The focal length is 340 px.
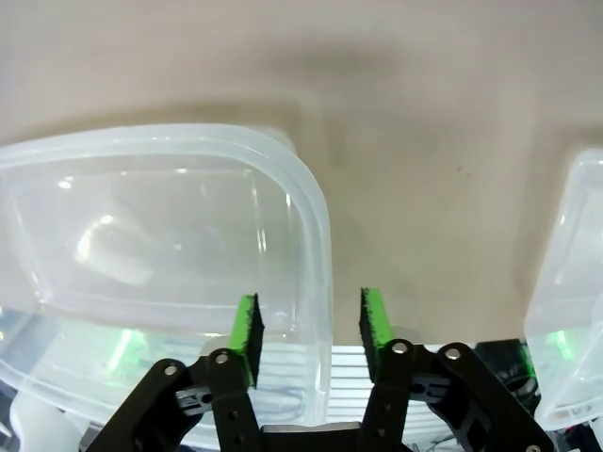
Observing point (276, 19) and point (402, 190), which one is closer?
point (276, 19)

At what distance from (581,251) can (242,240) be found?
0.883 feet

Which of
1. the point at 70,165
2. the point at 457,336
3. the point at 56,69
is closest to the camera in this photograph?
the point at 56,69

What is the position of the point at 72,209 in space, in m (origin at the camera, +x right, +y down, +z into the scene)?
(-0.183, -0.019, 0.230)

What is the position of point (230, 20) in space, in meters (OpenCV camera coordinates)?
(-0.040, -0.118, 0.161)

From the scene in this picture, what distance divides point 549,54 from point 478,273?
0.163 meters

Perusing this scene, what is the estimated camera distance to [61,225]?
0.238 m

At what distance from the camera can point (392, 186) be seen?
8.02 inches

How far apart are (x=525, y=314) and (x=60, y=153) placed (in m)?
0.392

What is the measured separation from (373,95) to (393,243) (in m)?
0.097

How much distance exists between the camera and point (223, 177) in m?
0.208

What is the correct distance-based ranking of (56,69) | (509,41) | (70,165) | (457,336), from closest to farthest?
(509,41) → (56,69) → (70,165) → (457,336)

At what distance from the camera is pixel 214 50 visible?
0.559 ft

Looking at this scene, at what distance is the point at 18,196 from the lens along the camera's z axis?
0.228m

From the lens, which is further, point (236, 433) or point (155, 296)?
point (155, 296)

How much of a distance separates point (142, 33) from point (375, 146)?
0.515 feet

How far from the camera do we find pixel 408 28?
156 millimetres

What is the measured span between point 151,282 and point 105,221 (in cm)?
6.1

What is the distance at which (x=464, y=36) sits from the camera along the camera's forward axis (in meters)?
0.154

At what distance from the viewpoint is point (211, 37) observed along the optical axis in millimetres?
166

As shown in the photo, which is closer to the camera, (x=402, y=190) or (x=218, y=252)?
(x=402, y=190)

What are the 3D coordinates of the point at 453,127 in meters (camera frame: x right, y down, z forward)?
(0.089, -0.062, 0.181)

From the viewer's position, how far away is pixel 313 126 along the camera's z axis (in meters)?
0.189
